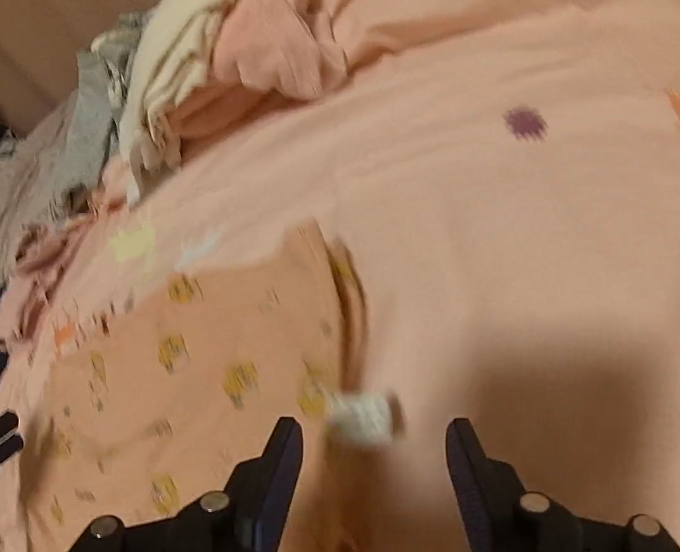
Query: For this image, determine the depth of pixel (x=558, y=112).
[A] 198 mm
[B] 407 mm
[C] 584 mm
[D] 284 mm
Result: [A]
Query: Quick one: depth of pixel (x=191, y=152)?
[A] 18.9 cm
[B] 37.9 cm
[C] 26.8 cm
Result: [B]
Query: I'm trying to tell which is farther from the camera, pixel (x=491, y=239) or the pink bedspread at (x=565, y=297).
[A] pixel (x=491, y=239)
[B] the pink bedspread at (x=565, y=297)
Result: [A]
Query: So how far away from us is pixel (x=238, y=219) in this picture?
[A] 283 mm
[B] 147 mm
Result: [A]
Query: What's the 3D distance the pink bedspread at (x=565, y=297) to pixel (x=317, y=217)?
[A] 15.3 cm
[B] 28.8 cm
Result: [A]
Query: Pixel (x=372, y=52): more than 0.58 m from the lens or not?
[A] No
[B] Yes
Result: [A]
